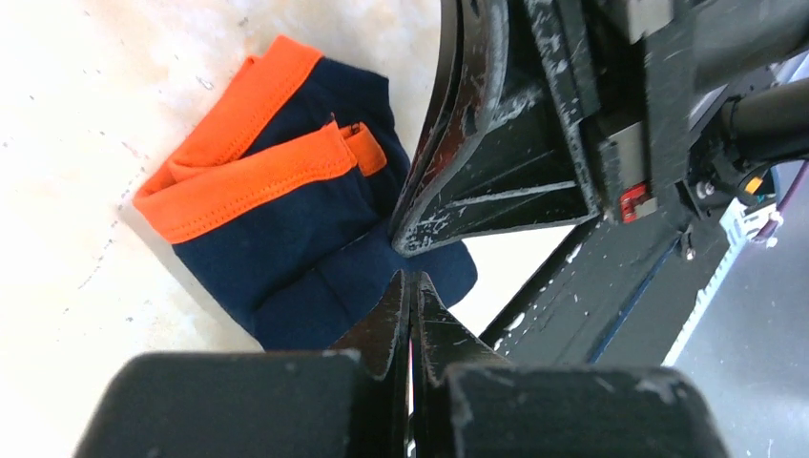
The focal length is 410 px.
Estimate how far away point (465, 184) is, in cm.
14.5
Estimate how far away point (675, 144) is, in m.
0.107
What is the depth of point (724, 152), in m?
0.337
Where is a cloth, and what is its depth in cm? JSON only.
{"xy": [268, 199], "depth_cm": 15.3}
